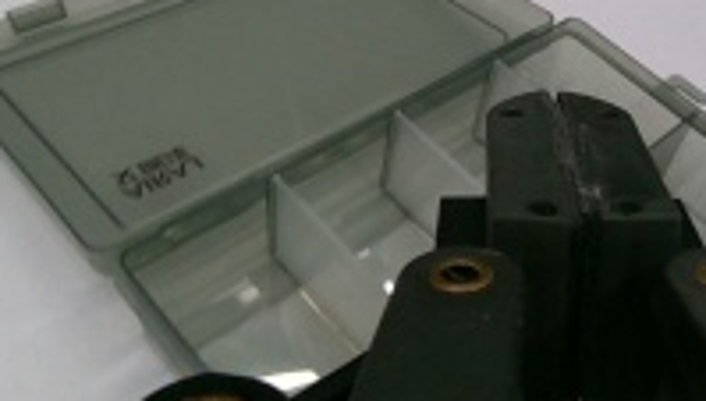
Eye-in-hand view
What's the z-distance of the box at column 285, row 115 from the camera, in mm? Looks like 297 mm.
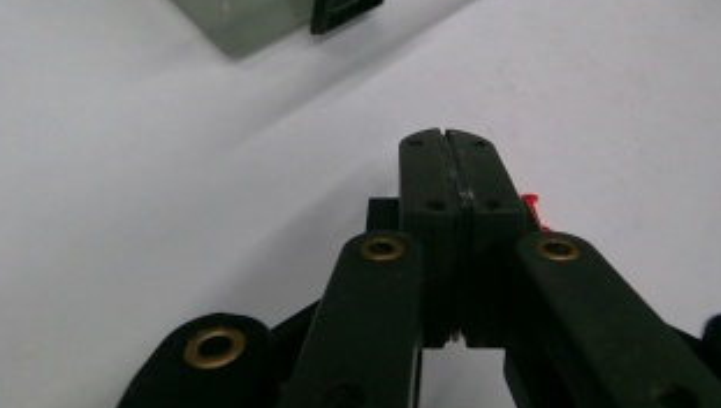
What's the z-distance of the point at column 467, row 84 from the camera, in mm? Looks like 154 mm.
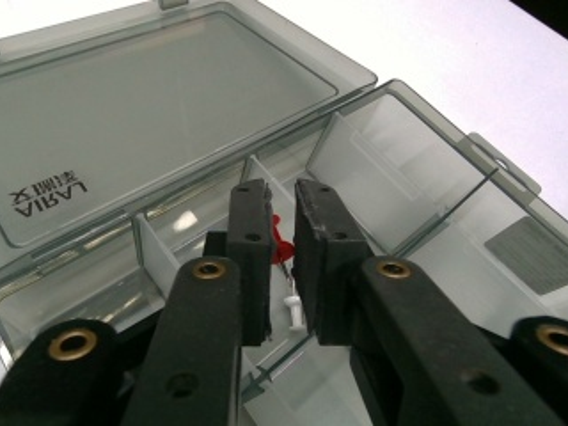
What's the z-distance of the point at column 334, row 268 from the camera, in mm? Looks like 80 mm.
